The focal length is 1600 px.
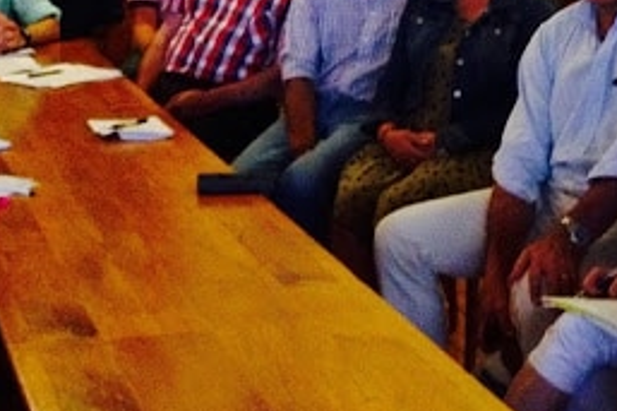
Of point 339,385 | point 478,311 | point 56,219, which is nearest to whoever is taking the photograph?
point 339,385

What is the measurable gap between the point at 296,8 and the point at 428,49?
51cm

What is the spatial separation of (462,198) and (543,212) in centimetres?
21

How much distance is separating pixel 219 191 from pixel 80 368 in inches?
36.0

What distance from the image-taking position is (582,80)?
10.5 ft

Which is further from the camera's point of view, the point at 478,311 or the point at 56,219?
the point at 478,311

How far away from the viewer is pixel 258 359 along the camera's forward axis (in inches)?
85.7

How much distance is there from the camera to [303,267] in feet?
8.46

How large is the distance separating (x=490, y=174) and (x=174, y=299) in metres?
1.40

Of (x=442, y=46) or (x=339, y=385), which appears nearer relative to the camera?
(x=339, y=385)

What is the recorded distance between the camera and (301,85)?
4221mm

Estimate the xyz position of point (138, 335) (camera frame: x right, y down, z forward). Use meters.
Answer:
(-0.24, 0.18, 2.26)

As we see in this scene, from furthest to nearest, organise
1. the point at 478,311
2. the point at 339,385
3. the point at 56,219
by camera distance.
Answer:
the point at 478,311
the point at 56,219
the point at 339,385

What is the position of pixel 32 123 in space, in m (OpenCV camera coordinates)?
(-0.63, -0.19, 3.63)

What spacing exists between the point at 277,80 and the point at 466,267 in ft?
4.02

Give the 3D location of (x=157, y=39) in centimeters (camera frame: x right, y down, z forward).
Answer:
(-45, -49, 475)

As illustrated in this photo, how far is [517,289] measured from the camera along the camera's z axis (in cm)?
312

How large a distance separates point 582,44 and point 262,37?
1.43 meters

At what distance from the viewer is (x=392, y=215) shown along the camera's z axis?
11.5 feet

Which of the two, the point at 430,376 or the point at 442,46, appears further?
the point at 442,46

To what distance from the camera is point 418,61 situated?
3.90m

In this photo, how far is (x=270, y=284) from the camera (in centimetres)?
249

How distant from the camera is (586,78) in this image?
320cm
